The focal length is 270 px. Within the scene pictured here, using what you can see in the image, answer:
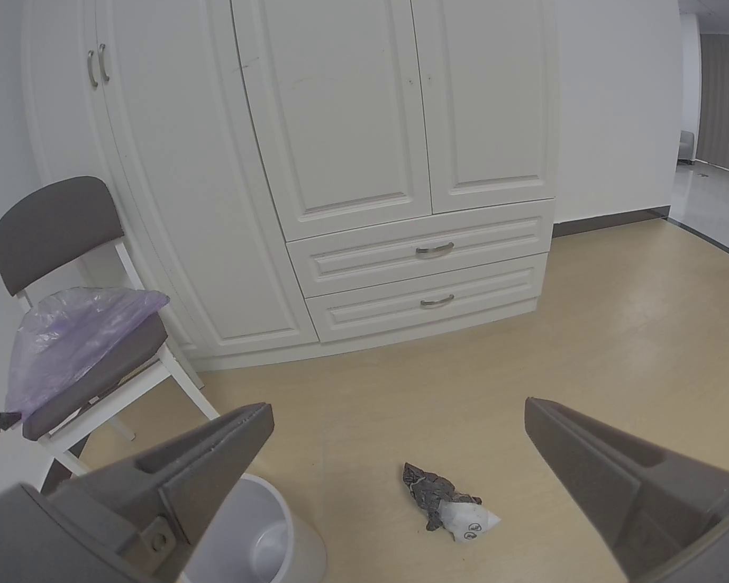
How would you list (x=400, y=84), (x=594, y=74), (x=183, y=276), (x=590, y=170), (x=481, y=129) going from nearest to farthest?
(x=400, y=84) → (x=481, y=129) → (x=183, y=276) → (x=594, y=74) → (x=590, y=170)

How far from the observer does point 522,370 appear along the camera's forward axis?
737 millimetres

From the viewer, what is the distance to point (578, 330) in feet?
2.597

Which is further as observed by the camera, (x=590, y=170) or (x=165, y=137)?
(x=590, y=170)

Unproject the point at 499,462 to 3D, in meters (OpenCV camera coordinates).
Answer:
(0.306, 0.411, 0.546)

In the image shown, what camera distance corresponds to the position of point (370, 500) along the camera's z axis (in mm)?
546

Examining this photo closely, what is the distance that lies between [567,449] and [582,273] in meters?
1.360

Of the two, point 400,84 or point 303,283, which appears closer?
point 400,84

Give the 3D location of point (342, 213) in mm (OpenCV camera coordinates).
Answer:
(-57, -195, 676)

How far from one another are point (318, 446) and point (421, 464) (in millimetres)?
273

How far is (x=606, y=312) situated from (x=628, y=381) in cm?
33.5

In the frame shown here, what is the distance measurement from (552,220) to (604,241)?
94.1cm

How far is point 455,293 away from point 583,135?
1200 millimetres

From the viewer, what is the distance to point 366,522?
50.4 cm

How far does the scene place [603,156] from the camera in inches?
42.70

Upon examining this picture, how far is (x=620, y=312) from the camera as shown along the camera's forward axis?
79.0 centimetres

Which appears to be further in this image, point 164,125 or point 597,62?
point 597,62

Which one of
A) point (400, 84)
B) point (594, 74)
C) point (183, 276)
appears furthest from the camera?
point (594, 74)

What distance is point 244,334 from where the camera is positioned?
878mm

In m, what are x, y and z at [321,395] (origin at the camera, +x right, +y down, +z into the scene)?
(-0.134, 0.321, 0.828)

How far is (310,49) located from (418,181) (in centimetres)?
40.1

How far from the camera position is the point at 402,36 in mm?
451

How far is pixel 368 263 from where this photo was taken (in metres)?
0.756
